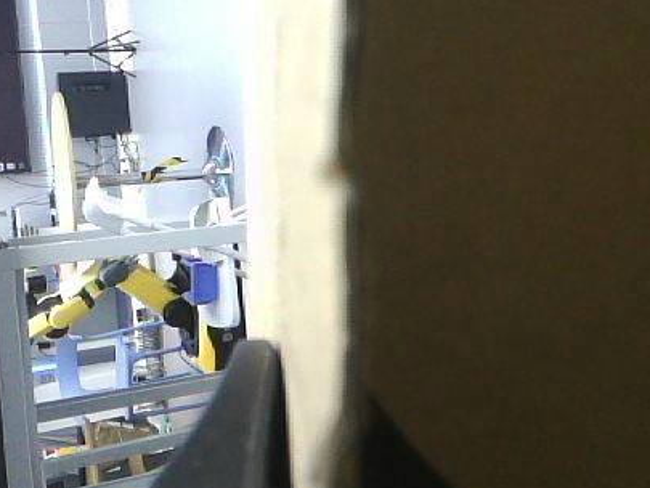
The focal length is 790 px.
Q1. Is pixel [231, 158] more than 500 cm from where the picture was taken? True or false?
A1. false

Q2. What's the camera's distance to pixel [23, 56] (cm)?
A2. 487.7 cm

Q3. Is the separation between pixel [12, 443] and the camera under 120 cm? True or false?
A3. false

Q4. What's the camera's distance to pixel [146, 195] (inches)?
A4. 134.6 in

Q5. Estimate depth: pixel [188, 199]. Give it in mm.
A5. 3451 mm

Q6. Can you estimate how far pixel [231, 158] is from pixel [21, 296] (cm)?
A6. 164.2 cm

